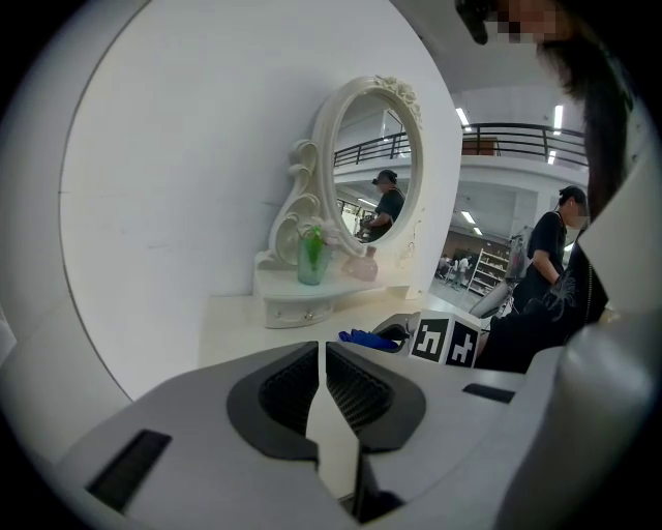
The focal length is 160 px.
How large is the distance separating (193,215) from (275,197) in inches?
8.14

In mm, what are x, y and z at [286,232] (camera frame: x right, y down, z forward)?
(-104, -77, 369)

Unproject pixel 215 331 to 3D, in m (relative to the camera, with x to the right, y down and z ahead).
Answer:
(-0.225, 0.136, 0.257)

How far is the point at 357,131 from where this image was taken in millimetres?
401

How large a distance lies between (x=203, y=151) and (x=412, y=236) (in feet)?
2.649

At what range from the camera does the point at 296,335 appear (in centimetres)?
31.2

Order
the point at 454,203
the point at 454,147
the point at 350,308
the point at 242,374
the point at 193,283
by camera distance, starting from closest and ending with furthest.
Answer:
1. the point at 242,374
2. the point at 193,283
3. the point at 350,308
4. the point at 454,147
5. the point at 454,203

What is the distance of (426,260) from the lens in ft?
2.890

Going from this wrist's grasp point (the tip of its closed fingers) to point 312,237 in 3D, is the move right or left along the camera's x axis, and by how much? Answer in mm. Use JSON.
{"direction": "left", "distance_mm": 40}

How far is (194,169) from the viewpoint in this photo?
256 mm

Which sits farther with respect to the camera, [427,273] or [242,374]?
[427,273]

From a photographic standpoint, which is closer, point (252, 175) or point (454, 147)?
point (252, 175)

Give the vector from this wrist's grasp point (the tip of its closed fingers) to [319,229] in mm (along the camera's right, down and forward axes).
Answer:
(-27, -122, 197)

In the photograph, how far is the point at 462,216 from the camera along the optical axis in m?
3.539

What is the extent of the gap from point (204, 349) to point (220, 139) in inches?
17.45

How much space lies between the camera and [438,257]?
3.331ft

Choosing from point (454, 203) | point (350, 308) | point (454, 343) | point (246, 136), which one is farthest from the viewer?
point (454, 203)

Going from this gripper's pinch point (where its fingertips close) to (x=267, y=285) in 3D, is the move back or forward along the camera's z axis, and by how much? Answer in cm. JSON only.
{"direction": "forward", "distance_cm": 20.1}

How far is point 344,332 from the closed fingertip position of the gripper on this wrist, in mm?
230

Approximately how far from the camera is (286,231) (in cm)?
36.8

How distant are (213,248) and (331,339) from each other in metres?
0.357

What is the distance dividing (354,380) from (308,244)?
10.88 inches

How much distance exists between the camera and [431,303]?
25.17 inches

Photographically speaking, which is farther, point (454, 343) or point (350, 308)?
point (350, 308)

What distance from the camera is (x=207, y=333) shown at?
24.5 cm

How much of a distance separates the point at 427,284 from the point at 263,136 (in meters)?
1.257

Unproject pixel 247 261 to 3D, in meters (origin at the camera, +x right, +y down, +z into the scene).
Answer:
(-0.217, -0.006, 0.391)
